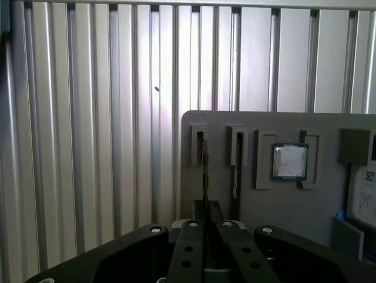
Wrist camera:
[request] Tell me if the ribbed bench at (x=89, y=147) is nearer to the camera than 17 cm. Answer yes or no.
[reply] No
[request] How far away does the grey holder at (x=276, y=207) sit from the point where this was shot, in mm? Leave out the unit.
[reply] 238
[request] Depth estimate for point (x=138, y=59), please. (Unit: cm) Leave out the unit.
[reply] 22.6
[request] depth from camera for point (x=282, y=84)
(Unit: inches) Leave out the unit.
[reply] 9.2
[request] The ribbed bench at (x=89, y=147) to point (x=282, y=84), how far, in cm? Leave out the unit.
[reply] 20.5
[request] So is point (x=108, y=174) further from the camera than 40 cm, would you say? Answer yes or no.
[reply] No
